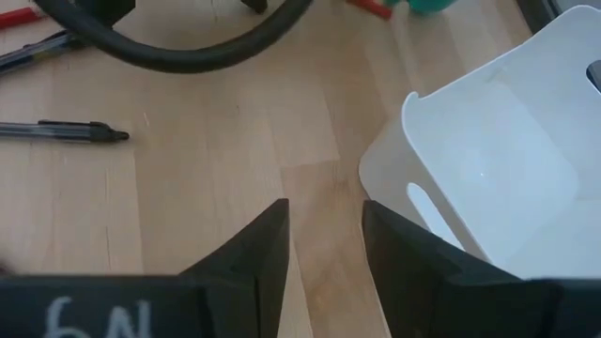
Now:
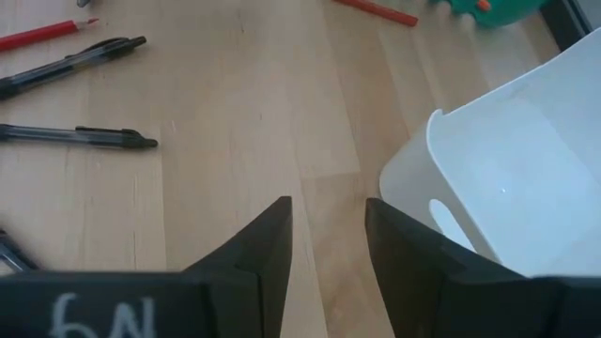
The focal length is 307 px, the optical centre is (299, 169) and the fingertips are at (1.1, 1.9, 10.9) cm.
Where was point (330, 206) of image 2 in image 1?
[310, 194]
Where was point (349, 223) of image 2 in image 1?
[330, 212]
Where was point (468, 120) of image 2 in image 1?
[445, 103]
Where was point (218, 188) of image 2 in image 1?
[194, 180]
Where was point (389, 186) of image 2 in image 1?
[367, 172]
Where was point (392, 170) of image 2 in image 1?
[371, 157]
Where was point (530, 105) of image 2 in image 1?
[505, 88]
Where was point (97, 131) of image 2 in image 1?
[62, 125]
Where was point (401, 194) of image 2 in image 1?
[380, 179]
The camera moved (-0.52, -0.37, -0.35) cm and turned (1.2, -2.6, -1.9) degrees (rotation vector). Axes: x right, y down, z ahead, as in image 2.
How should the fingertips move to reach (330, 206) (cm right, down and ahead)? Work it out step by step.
In image 1: (310, 194)
Lens distortion: small
Without the rotation = (310, 194) rotated by (-1.2, 2.6, 1.9) degrees = (323, 201)
Parallax in x = 323 - 330 = -7 px, too small to triangulate
Depth by eye ~ 21.7 cm
Right of the camera = (x - centre x) * depth / focal length = (330 - 299) * 21.7 / 307 = 2.2 cm
Down from the camera = (y - centre y) * depth / focal length = (206 - 169) * 21.7 / 307 = 2.6 cm
From the fingertips = (right, down, depth) - fingertips = (2.2, 2.6, 21.7) - (1.1, 1.9, 10.9) = (1.1, 0.7, 10.8) cm
Between the fingers? no
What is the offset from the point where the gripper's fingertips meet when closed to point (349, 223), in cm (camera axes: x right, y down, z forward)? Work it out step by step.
In image 1: (330, 212)
Lens distortion: small
Without the rotation = (330, 212) rotated by (-1.2, 2.6, 1.9) degrees = (343, 220)
Parallax in x = 343 - 349 = -6 px, too small to triangulate
Depth by eye ~ 21.5 cm
Right of the camera ~ 3.6 cm
Down from the camera ~ 3.9 cm
From the fingertips = (right, down, depth) - fingertips = (3.6, 3.9, 21.5) - (1.1, 1.9, 10.9) = (2.5, 2.0, 10.6) cm
Between the fingers? no
